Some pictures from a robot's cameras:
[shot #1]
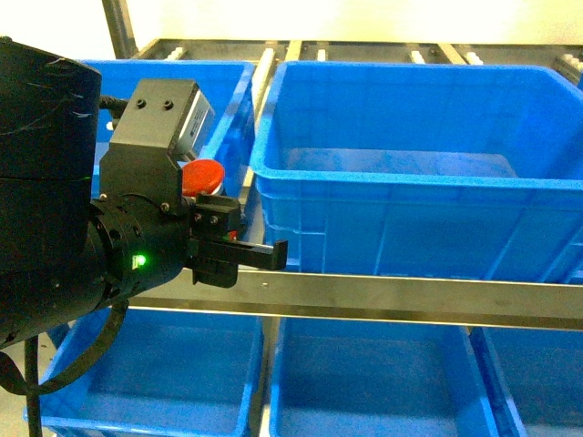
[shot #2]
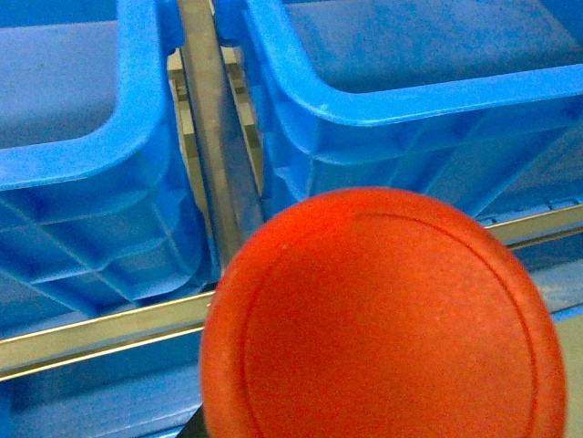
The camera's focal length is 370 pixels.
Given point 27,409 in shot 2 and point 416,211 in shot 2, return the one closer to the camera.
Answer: Point 416,211 in shot 2.
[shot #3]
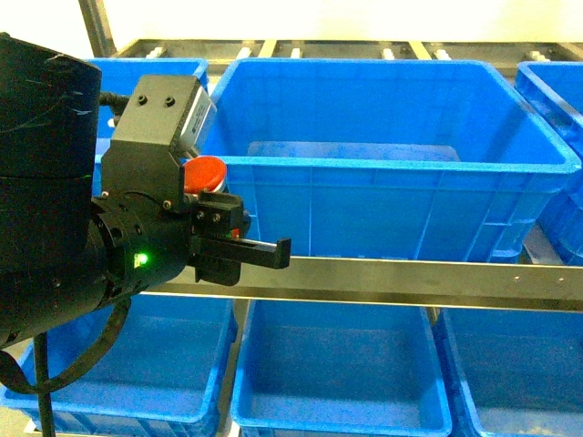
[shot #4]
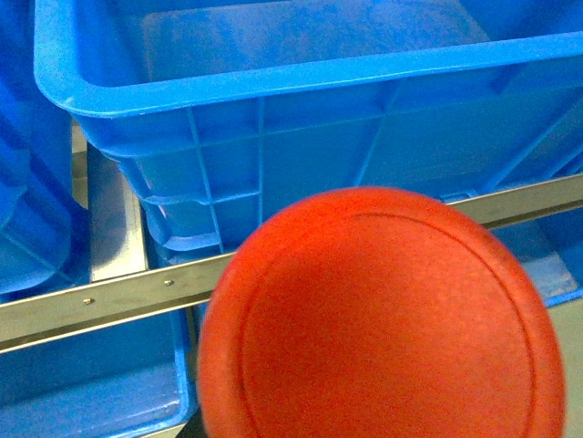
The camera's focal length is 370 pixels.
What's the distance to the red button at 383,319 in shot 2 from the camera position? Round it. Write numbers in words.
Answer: Seven centimetres.
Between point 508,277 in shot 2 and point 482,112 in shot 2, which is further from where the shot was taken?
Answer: Point 482,112 in shot 2.
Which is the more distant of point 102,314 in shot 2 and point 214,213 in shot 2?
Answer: Point 214,213 in shot 2.
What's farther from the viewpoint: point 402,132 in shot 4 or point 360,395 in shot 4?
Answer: Point 402,132 in shot 4.
